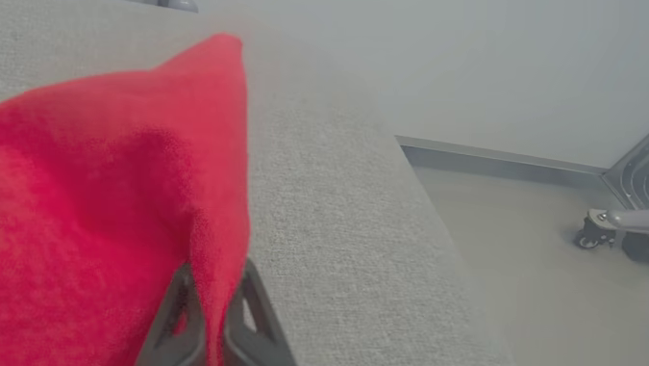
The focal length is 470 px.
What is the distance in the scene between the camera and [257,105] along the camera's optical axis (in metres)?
0.27

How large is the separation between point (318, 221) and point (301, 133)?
0.07 metres

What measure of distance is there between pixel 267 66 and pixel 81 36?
0.11m

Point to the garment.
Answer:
(107, 192)

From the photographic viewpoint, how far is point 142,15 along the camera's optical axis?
0.977 ft

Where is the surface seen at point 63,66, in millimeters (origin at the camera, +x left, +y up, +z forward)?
(132, 61, 226)

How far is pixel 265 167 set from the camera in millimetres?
233

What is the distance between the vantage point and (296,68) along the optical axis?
1.062ft

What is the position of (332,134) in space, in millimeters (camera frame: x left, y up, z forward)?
(-3, 27, 281)

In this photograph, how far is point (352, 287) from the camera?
8.04 inches

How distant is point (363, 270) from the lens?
215 mm

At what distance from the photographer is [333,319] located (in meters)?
0.19

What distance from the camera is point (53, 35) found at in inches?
9.62
